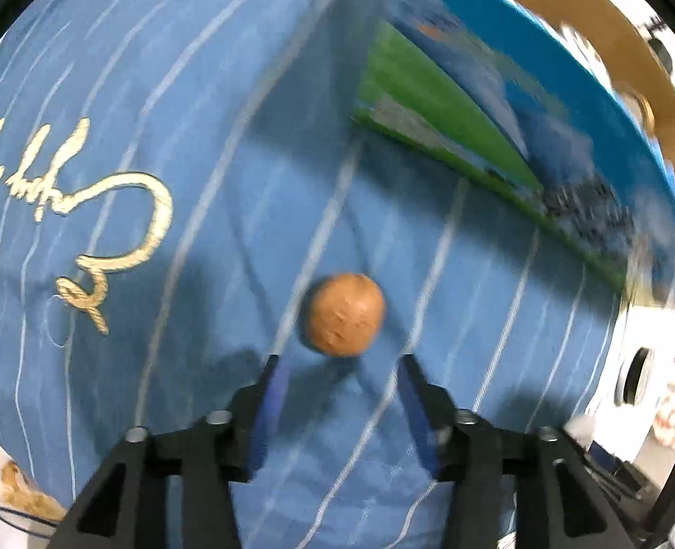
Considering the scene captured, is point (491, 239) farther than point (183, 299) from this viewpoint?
Yes

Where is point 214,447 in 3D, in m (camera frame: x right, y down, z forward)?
(-0.033, 0.046, 0.062)

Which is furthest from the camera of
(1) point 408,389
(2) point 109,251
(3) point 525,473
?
(2) point 109,251

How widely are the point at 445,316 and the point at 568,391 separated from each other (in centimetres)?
15.0

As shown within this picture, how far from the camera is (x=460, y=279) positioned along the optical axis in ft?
0.513

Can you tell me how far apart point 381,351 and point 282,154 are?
4.63 inches

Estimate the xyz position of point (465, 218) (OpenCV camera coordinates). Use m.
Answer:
(0.075, -0.033, 0.157)

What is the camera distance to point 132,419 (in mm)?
130

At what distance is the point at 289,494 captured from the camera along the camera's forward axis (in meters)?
0.142

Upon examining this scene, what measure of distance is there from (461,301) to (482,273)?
0.072ft

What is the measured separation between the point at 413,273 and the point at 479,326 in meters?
0.055

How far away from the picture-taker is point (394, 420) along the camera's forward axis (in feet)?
0.495

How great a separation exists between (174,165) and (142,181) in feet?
0.073

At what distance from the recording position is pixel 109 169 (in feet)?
0.422

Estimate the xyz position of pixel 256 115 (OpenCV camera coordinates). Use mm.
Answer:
(-45, -90, 141)

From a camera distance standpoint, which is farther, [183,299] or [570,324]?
[570,324]

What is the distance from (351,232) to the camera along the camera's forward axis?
0.148m

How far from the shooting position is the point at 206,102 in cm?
13.7

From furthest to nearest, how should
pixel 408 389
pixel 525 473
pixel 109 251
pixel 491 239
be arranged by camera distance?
pixel 491 239 > pixel 109 251 > pixel 408 389 > pixel 525 473

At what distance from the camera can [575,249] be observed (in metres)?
0.166

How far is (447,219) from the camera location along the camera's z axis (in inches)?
6.11

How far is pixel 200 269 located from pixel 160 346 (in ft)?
0.162

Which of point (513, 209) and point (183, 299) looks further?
point (513, 209)
